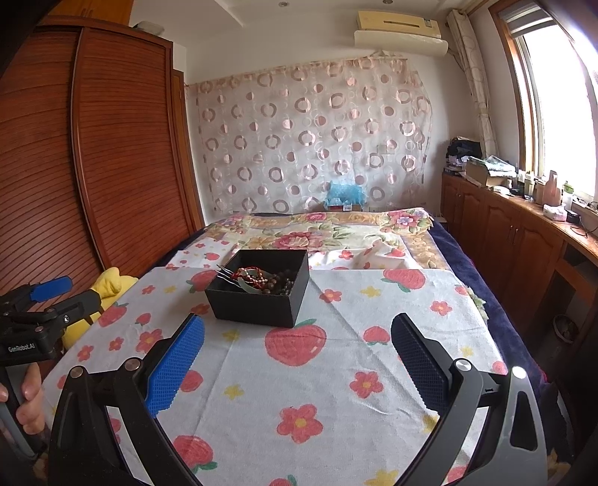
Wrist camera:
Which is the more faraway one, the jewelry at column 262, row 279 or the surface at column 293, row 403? The jewelry at column 262, row 279.
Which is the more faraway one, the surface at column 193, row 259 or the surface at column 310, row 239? The surface at column 310, row 239.
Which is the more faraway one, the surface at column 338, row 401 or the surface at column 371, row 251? The surface at column 371, row 251.
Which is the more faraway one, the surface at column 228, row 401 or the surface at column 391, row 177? The surface at column 391, row 177.
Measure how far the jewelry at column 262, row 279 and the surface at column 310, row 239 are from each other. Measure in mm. 899 mm.
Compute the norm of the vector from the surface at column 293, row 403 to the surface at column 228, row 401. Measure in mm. 71 mm.
